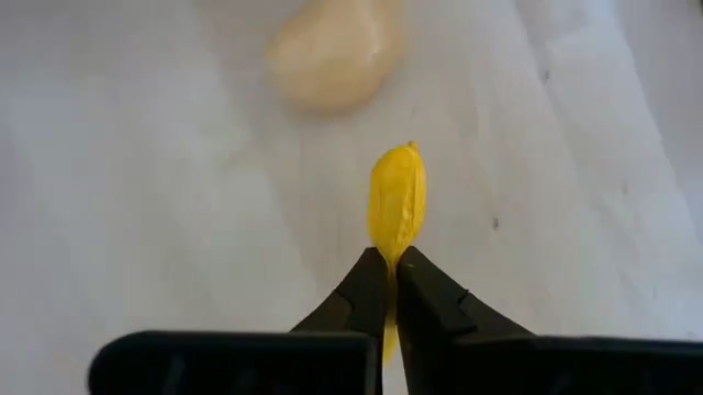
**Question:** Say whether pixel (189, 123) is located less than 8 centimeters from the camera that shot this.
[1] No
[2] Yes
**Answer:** [1]

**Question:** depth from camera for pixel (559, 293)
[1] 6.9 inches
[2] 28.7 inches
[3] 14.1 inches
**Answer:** [1]

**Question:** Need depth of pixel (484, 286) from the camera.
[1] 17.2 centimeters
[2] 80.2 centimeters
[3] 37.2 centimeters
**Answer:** [1]

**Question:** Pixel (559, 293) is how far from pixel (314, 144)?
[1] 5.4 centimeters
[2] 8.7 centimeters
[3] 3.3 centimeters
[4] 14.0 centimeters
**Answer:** [4]

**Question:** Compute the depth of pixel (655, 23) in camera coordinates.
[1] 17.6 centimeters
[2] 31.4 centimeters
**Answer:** [1]

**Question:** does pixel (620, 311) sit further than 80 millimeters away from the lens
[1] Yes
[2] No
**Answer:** [1]

